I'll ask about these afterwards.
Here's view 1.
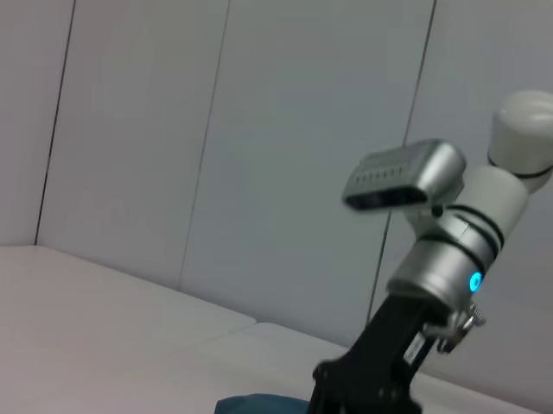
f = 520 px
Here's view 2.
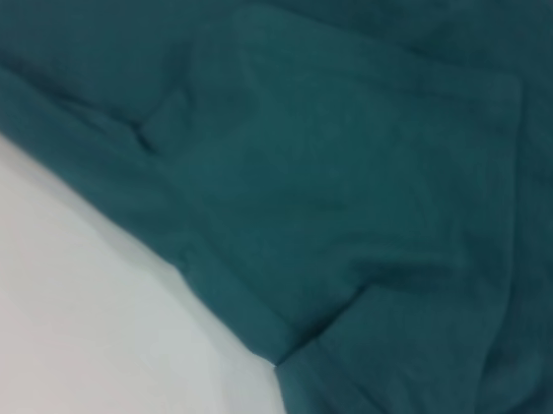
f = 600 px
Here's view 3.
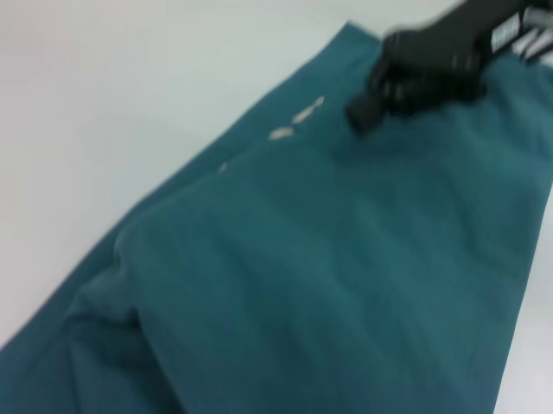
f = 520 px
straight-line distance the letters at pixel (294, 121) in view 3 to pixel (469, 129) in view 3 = 0.149 m
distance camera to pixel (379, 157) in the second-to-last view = 0.286 m
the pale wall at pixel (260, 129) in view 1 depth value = 0.972 m
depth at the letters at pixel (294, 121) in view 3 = 0.432 m
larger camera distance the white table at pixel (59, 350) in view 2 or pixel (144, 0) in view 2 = pixel (144, 0) in view 2
